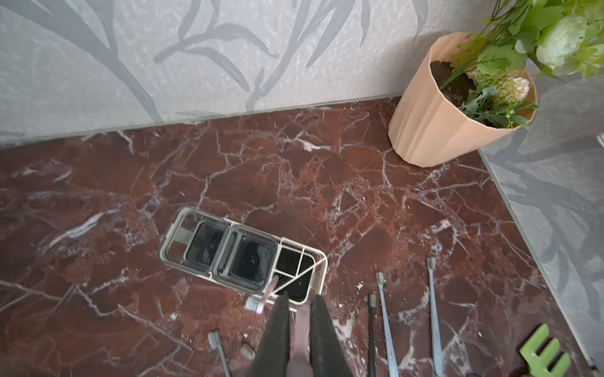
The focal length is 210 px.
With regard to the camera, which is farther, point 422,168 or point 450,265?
point 422,168

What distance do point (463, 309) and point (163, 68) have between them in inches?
27.85

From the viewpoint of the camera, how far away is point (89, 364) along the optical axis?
32.1 centimetres

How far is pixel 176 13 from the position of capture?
1.027 feet

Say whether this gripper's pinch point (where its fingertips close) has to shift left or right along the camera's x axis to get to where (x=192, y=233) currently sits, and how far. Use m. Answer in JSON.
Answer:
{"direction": "left", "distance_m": 0.192}

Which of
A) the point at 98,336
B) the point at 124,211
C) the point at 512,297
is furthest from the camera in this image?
the point at 512,297

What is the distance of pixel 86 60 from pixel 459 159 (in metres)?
0.78

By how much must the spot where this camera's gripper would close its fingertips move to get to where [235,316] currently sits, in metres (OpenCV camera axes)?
(-0.113, 0.158, 0.268)

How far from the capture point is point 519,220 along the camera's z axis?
500mm

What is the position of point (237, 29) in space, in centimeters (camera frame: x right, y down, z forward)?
(-10.5, -24.7, 35.4)

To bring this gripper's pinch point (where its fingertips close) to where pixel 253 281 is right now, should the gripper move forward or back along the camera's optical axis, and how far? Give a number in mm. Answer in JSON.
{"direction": "forward", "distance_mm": 274}

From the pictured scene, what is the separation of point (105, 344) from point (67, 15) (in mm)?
451

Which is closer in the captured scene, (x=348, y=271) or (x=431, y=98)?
(x=431, y=98)

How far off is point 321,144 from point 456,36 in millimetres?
312

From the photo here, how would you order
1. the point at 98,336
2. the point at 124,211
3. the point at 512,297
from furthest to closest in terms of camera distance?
the point at 512,297, the point at 124,211, the point at 98,336

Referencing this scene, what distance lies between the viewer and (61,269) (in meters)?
0.36

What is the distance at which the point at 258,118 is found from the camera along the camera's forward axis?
1.636ft

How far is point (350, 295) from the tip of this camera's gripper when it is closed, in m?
0.35

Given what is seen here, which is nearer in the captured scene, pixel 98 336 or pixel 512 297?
pixel 98 336

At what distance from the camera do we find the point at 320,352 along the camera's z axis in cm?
6.4

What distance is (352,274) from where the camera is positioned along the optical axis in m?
0.41

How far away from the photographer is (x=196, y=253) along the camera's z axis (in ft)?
1.23

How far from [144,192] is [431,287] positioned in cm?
58.8

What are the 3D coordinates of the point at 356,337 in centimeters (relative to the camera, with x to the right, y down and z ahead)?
(10.0, 25.1, 37.6)

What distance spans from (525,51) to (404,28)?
0.21 m

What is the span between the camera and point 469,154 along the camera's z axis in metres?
0.54

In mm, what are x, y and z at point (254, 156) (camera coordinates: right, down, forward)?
(-101, -63, 466)
